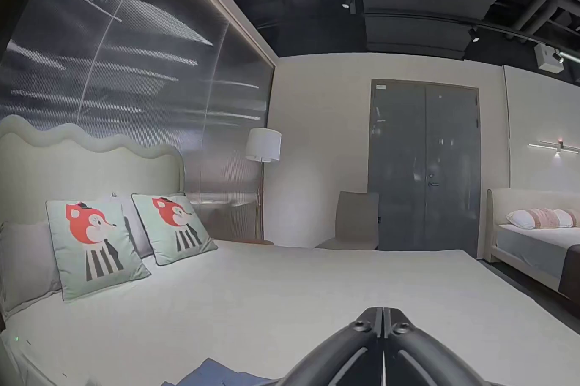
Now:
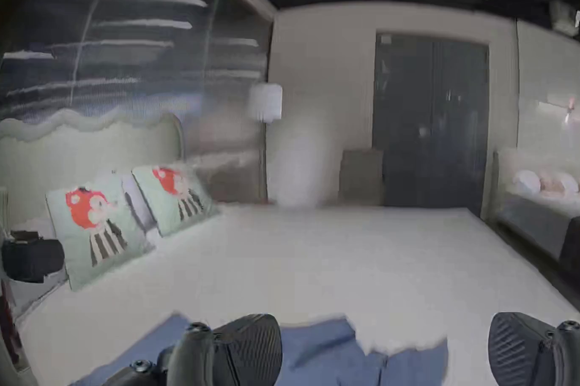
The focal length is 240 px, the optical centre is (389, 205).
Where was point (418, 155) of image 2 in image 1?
[413, 200]
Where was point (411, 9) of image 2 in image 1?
[403, 57]
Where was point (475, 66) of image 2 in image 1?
[466, 111]
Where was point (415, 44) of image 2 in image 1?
[408, 91]
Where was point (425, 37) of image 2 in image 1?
[417, 84]
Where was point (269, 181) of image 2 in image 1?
[266, 223]
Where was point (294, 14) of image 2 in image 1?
[293, 63]
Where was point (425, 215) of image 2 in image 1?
[422, 256]
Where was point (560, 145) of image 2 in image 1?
[552, 181]
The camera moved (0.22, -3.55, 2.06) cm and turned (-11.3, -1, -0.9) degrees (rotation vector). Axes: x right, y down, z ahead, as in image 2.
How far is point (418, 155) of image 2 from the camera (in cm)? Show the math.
In image 1: (413, 200)
Lens distortion: small
With the camera's turn undone = (413, 200) rotated by (11.3, 1, 0.9) degrees = (418, 152)
Shift in y = 152 − 155 = -3 px, too small to triangulate
Depth ≈ 287.8 cm
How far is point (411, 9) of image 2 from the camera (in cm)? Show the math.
In image 1: (403, 57)
Lens distortion: too large to triangulate
Depth ≈ 241.3 cm
